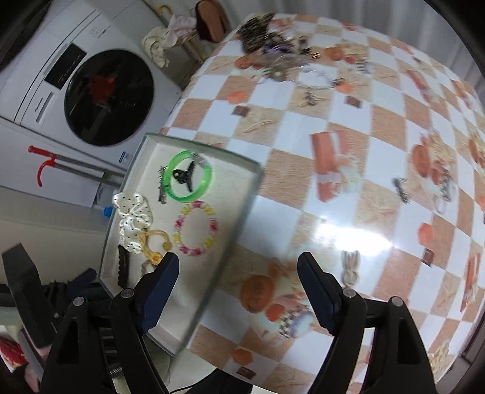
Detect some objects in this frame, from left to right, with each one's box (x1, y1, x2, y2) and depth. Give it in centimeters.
white tray: [99, 134, 262, 355]; 24.1 cm
black hair clip: [117, 245, 129, 289]; 27.6 cm
yellow hair tie: [140, 230, 172, 266]; 25.5 cm
silver hair clip: [158, 166, 167, 205]; 26.5 cm
green bracelet: [163, 150, 212, 203]; 26.2 cm
black hair clip: [173, 161, 195, 193]; 24.8 cm
beige hair tie: [342, 251, 360, 287]; 18.3 cm

